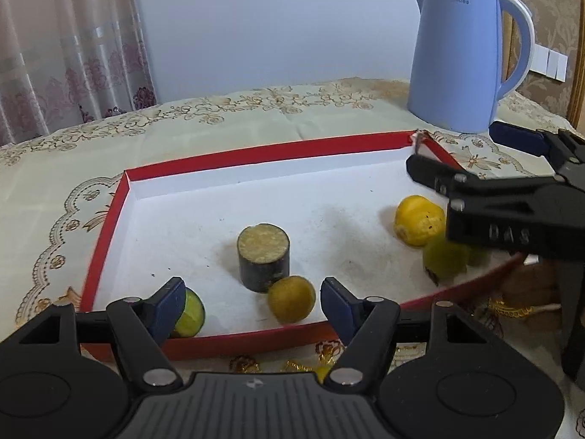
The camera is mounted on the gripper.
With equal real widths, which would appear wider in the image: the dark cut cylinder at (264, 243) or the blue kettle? the dark cut cylinder
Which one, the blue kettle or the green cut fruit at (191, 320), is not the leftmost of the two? the blue kettle
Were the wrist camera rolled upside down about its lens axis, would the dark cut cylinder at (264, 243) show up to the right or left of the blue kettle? right
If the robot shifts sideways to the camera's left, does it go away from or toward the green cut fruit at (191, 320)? toward
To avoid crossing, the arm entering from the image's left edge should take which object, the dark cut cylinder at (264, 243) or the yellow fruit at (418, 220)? the dark cut cylinder
